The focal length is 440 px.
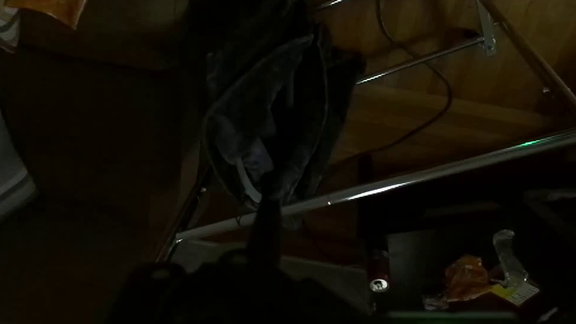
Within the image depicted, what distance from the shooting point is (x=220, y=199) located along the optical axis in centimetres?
185.6

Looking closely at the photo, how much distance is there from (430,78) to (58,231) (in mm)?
1259

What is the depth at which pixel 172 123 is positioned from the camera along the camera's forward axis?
1.21 metres

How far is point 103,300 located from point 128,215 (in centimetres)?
25.7

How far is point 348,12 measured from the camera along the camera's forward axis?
1347 millimetres

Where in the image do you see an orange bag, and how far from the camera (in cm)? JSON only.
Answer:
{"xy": [465, 278], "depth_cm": 120.2}

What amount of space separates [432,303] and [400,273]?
15.0 centimetres

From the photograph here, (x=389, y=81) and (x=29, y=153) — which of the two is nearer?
(x=29, y=153)

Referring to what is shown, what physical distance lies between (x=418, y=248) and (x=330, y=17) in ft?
2.49

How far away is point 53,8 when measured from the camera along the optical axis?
3.182 ft

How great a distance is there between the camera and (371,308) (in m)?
1.76

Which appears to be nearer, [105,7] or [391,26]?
[105,7]

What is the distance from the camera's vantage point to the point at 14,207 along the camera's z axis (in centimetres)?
136.8

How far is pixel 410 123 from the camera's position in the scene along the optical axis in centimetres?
151.3

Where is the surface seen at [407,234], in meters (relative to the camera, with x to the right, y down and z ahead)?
(0.349, 0.211, 1.247)

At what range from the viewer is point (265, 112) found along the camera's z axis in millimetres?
877

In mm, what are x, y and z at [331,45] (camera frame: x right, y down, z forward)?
(141, -373, 1399)

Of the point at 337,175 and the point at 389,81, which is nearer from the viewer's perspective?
the point at 389,81
